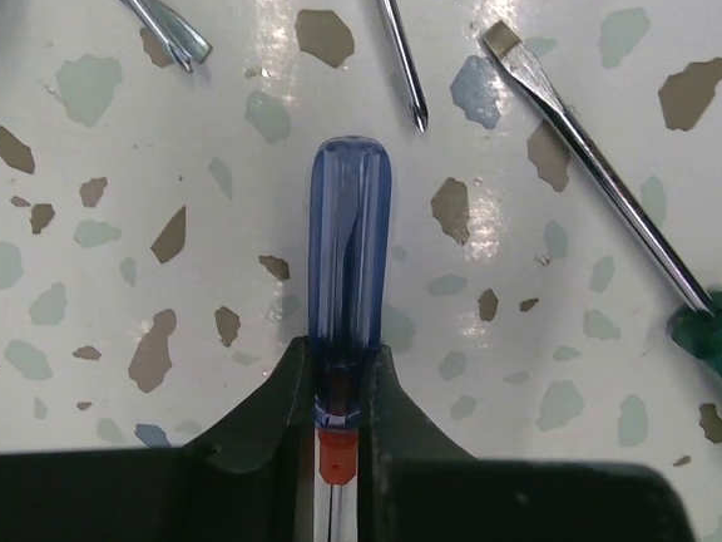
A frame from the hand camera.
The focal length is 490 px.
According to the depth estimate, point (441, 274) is 14.4 centimetres from the camera.
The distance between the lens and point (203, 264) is 14.4 centimetres.
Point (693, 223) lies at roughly 13.8 centimetres from the camera.
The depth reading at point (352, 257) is 12.3 centimetres.
